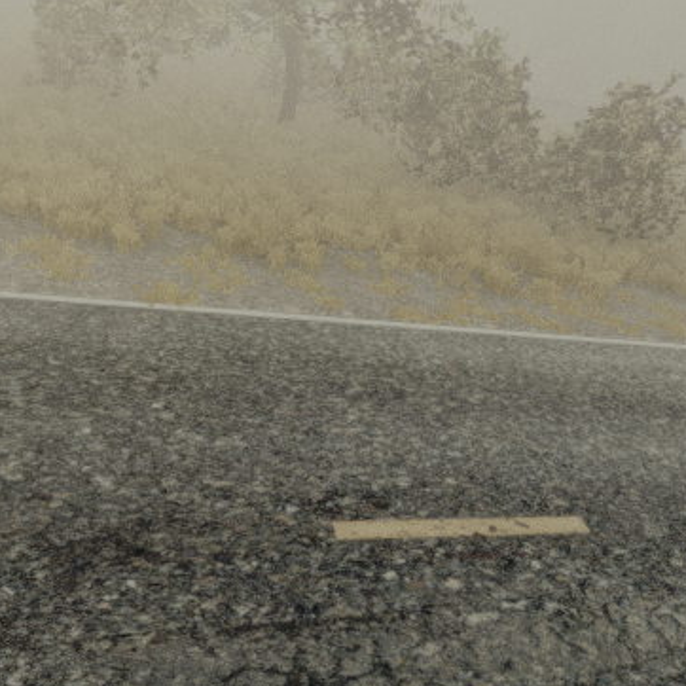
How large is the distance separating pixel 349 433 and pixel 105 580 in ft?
8.32

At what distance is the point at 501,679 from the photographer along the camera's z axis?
3.78 metres

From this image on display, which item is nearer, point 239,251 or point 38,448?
point 38,448

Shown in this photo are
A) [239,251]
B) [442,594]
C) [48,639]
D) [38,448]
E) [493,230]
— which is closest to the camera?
[48,639]

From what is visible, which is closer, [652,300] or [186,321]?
[186,321]

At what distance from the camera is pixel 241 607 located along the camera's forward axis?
3.77 m

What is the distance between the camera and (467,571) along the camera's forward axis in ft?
14.6

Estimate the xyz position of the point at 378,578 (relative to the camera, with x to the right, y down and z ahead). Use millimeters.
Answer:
(236, 1638, 4213)

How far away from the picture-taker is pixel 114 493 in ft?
14.2

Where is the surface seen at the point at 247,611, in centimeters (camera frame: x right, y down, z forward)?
(-60, 168, 376)

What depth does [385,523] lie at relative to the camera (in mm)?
4684

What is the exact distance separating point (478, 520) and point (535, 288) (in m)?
6.63

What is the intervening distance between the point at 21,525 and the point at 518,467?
417cm

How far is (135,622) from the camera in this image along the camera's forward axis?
139 inches

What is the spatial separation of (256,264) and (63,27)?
1106cm

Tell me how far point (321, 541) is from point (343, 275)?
580 cm

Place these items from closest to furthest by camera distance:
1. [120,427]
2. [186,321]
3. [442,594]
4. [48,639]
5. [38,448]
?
[48,639], [442,594], [38,448], [120,427], [186,321]

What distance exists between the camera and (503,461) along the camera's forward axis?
576 cm

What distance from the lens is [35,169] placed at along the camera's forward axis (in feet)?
33.5

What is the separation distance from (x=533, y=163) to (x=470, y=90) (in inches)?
96.0

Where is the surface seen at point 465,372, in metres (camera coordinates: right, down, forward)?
(1.43, 0.35, 7.22)

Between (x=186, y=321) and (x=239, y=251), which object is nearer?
(x=186, y=321)

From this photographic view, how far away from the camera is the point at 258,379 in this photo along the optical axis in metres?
6.09
